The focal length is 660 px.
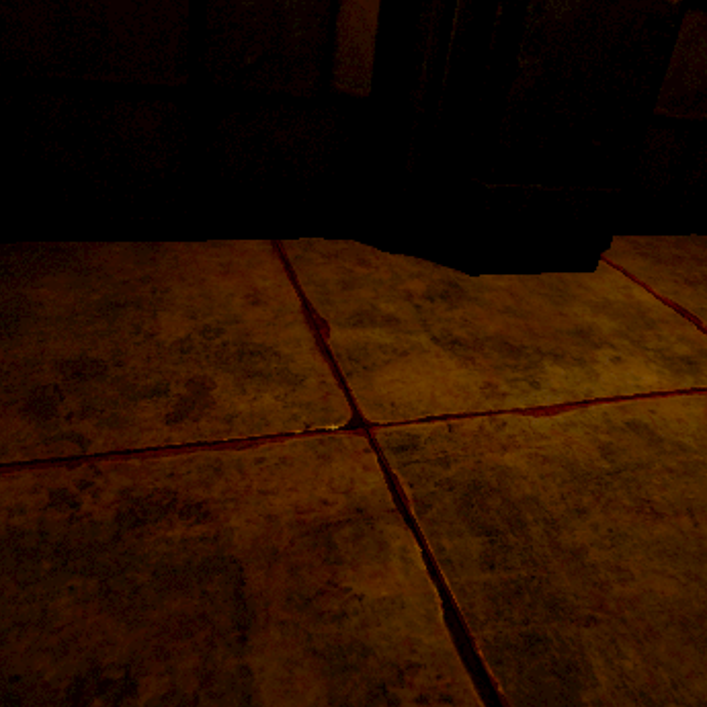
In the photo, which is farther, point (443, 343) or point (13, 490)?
point (443, 343)

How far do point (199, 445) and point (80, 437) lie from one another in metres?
0.21

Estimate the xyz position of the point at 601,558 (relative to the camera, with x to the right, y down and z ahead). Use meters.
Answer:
(0.40, 0.33, 1.08)

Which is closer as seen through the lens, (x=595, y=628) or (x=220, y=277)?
(x=595, y=628)

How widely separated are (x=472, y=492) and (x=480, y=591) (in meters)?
0.21

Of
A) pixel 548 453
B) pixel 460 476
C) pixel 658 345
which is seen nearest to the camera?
pixel 460 476

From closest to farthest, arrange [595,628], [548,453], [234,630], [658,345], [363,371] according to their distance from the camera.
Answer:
[234,630] → [595,628] → [548,453] → [363,371] → [658,345]

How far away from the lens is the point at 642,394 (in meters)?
1.50

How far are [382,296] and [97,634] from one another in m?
1.12

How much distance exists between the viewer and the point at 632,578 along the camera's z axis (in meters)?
1.05

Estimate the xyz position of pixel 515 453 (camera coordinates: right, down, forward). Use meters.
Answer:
(0.31, 0.19, 1.27)

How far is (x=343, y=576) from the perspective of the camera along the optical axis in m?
0.99

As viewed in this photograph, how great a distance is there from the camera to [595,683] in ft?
2.92

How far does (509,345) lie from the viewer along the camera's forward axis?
1.63 m

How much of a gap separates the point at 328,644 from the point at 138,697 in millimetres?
241

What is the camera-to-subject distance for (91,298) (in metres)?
1.60

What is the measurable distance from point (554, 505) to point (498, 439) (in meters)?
0.18

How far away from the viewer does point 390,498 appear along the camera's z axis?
3.73 ft

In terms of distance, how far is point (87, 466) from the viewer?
113 centimetres

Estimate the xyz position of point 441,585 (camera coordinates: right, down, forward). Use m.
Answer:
(0.13, 0.34, 1.00)

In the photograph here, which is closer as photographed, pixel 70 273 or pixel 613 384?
pixel 613 384

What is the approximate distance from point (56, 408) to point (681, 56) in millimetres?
2123

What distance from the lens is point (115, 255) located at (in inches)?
71.4
